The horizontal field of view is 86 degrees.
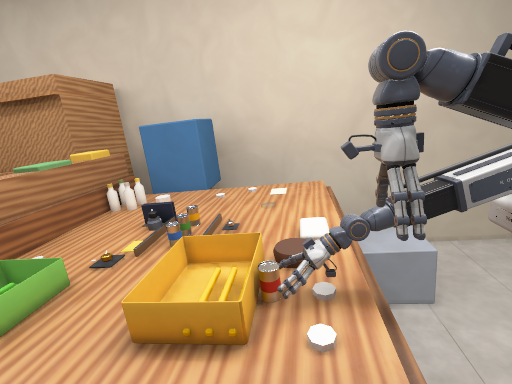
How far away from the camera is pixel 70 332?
0.753m

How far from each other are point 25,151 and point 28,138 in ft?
0.397

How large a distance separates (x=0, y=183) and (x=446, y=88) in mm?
1775

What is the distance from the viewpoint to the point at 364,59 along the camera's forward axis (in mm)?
2414

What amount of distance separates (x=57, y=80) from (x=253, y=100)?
62.78 inches

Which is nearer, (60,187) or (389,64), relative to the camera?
(389,64)

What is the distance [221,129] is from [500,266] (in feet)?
8.888

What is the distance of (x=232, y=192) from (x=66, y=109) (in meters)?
1.478

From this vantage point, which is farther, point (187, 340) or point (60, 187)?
point (60, 187)

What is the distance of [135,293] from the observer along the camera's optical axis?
712 mm

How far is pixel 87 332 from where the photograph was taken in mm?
745

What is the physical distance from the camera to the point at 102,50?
271.1 centimetres

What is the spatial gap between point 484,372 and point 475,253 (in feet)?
4.531

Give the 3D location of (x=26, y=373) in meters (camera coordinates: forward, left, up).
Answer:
(0.634, 0.532, -0.421)

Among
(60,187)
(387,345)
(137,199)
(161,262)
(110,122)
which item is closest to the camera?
(387,345)

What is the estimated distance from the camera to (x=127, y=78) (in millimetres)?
2750

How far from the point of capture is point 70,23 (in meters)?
2.684

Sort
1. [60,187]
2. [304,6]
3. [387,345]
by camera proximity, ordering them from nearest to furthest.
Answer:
[387,345], [60,187], [304,6]

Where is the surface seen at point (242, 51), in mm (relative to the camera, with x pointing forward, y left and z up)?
(2535, 125, 1304)

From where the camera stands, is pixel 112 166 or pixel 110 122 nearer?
pixel 112 166

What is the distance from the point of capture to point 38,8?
268.8cm

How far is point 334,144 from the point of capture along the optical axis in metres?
2.642

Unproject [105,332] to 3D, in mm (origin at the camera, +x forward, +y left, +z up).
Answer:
(737, 406, -379)
